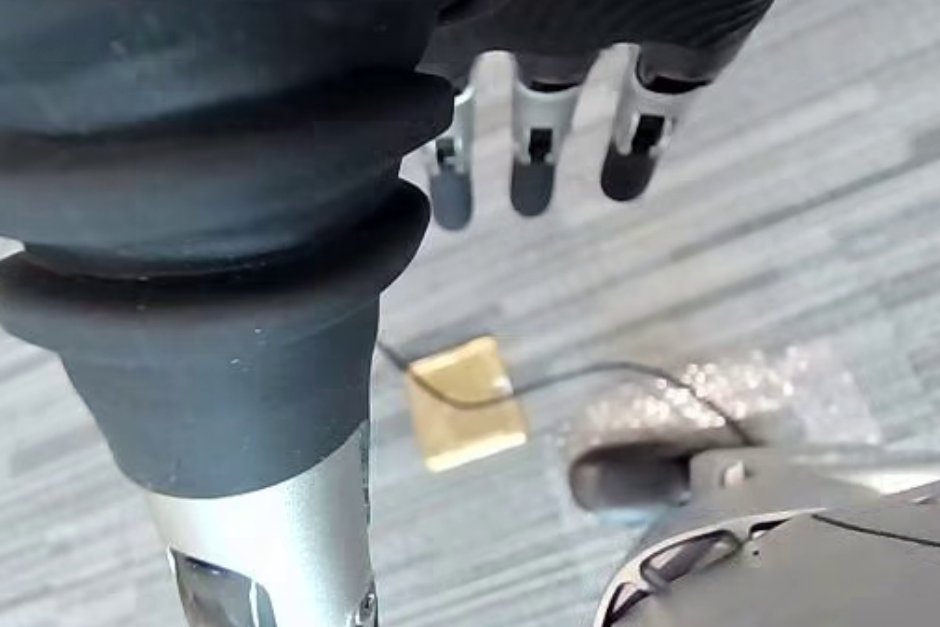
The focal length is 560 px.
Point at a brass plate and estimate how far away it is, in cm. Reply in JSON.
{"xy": [453, 438], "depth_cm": 61.0}
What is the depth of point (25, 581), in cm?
67.0
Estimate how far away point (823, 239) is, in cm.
58.4
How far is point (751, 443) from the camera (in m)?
0.56
